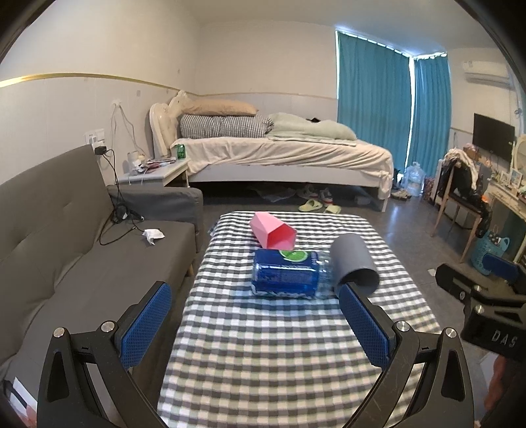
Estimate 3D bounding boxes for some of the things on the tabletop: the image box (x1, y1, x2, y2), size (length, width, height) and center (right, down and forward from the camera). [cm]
1. blue plastic bottle: [251, 249, 332, 298]; [11.8, 4.4, 6.5]; [4.7, 9.4, 27.1] cm

